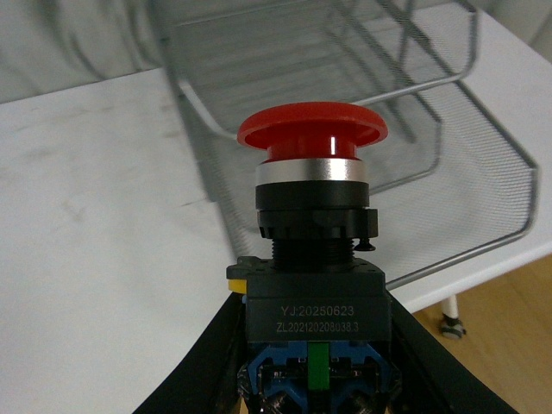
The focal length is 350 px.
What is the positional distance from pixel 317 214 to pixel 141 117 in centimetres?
48.4

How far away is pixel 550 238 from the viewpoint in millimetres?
375

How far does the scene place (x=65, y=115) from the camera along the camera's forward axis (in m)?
0.492

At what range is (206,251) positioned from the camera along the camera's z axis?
38.0 centimetres

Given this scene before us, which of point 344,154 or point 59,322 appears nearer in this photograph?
point 344,154

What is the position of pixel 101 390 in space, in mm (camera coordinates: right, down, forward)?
(-157, 161, 307)

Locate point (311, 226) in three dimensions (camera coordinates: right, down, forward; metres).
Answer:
(0.008, 0.003, 0.074)

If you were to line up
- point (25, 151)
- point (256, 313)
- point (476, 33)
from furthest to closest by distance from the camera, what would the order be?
point (25, 151) > point (476, 33) > point (256, 313)

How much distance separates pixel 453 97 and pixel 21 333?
1.554 ft

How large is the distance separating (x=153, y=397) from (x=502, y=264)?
0.409m

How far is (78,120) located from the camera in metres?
0.487

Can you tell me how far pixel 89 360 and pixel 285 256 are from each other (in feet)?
1.073

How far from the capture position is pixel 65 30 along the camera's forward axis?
43.1cm

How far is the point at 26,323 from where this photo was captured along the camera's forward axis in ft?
1.109

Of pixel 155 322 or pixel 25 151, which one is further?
pixel 25 151

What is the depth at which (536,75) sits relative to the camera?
1.776 feet

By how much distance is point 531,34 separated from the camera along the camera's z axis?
0.613 meters

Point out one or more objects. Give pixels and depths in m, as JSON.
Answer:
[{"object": "rack", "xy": [400, 92], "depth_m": 0.284}, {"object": "button", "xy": [312, 224], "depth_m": 0.074}]
